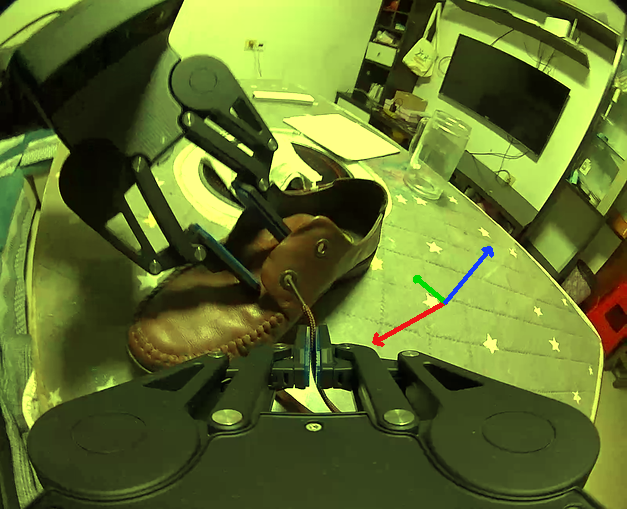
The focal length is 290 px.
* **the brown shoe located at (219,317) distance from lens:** 17cm
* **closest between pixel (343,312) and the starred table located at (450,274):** pixel (343,312)
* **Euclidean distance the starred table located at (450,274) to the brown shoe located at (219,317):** 28cm
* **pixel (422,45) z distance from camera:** 186cm
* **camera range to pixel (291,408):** 18cm
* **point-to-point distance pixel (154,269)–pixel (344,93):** 277cm
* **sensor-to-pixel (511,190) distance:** 179cm
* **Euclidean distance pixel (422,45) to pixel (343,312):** 261cm
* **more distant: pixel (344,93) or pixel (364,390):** pixel (344,93)
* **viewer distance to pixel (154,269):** 14cm
